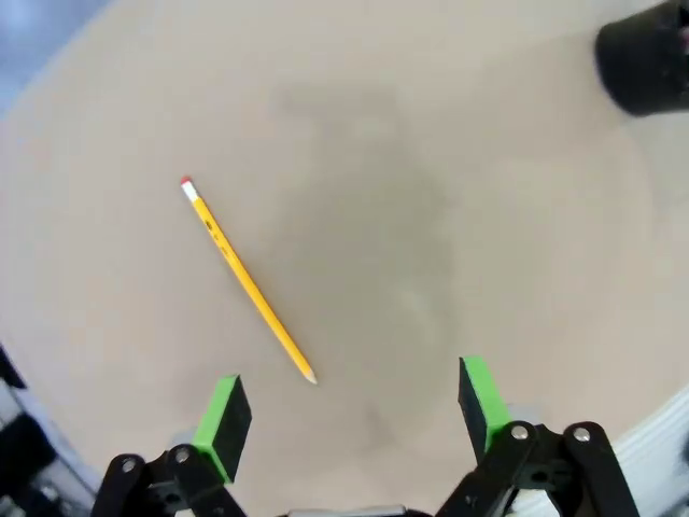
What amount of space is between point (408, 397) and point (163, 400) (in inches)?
8.46

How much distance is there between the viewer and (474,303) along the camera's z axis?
28.2 cm

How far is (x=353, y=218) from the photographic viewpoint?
26.6cm

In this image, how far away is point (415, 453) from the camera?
0.32 m

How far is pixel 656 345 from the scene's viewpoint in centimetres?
29.2

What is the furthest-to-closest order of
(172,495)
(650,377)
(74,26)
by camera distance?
(650,377)
(74,26)
(172,495)

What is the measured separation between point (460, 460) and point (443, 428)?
4.8cm

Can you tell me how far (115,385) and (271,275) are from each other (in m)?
0.19

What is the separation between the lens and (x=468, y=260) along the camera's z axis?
0.27 m

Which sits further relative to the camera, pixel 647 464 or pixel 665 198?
pixel 647 464

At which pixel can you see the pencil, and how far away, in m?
(249, 280), 0.274 m

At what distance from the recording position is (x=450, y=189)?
260 millimetres

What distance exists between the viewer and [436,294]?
28.0 centimetres

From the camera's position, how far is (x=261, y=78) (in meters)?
0.24

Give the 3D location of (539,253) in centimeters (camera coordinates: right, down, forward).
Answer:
(14.5, -1.0, 27.1)

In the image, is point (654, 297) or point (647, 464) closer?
point (654, 297)

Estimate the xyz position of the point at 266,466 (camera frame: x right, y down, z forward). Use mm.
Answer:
(-76, 187, 326)

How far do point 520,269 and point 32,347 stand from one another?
0.46 m
